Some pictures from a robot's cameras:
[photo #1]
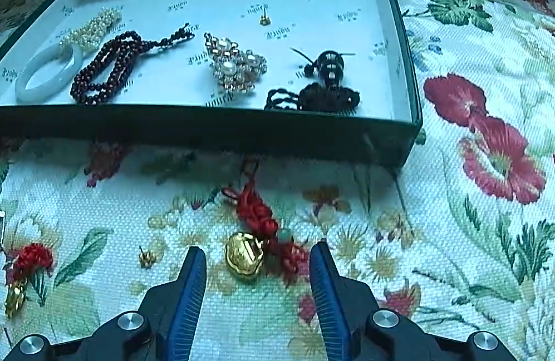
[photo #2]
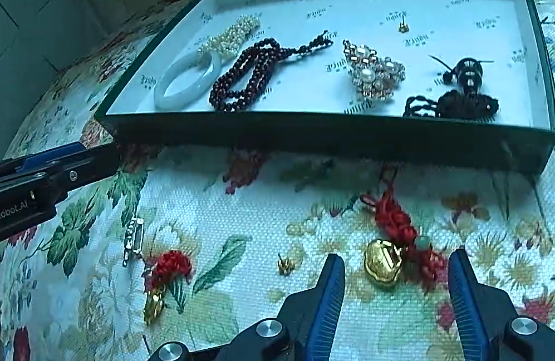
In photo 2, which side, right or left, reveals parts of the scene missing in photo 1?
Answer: Left.
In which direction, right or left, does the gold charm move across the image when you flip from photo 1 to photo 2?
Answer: Right.
